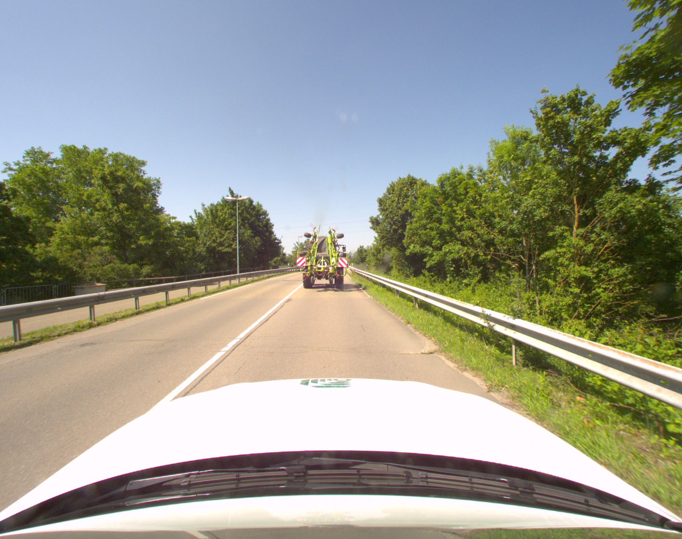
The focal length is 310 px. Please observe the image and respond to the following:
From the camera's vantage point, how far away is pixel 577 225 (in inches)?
404

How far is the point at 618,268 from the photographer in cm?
962

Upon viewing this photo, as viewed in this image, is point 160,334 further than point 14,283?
No

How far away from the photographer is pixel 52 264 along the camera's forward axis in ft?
51.0

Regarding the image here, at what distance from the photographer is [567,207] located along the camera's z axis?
10.3 m

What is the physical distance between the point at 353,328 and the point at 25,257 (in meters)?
17.3

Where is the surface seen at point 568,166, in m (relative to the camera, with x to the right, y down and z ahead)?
(7.22, -3.26, 10.46)

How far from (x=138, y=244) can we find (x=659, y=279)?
2678cm

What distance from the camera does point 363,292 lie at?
616 inches

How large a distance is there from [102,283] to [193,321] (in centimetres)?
1447

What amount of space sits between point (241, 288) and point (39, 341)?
11.9 metres

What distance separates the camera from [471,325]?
20.8ft

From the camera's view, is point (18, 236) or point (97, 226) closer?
point (18, 236)

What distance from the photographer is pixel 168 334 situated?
21.7ft

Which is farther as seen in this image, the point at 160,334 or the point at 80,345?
the point at 160,334

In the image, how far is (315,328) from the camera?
23.3 ft

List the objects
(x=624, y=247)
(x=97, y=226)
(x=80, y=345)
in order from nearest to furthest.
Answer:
(x=80, y=345), (x=624, y=247), (x=97, y=226)

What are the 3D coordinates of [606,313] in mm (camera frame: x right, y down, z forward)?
(8238, 1356, 10460)

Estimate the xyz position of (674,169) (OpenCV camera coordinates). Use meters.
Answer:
(4.54, -1.36, 4.57)

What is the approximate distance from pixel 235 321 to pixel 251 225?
3797 cm

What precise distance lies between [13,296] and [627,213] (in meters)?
23.3

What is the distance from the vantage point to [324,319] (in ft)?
27.1

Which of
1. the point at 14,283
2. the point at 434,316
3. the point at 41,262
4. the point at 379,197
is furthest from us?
the point at 379,197
